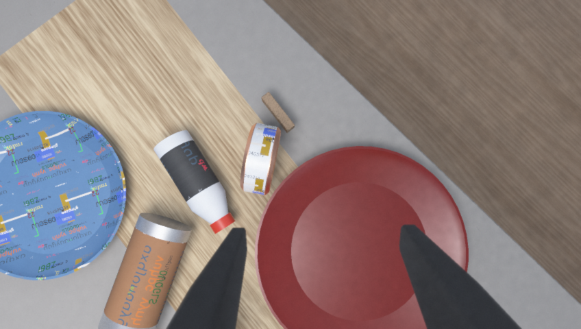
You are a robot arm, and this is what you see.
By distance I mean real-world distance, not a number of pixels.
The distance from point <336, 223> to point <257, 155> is 15 cm.
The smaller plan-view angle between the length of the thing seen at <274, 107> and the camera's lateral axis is 52 degrees.
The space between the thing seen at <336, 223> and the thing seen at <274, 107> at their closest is 5 cm.
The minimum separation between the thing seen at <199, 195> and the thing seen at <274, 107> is 10 cm.
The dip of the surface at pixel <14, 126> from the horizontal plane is 41 degrees.
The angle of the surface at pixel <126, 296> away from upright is 80 degrees.
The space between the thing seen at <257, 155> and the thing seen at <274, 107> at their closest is 1 cm.
